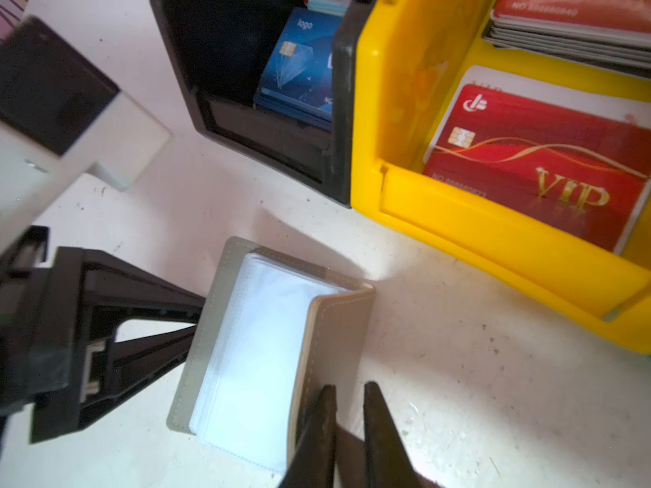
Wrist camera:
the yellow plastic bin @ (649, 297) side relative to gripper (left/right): right
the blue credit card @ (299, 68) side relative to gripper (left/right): left
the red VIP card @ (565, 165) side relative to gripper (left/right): right
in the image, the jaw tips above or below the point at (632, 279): below
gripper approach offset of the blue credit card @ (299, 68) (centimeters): 14
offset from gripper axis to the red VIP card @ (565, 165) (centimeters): right: 10, up: 6
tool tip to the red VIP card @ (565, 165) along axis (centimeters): 6
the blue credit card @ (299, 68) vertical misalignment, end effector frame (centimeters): up: 10
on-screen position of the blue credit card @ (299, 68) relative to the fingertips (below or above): above
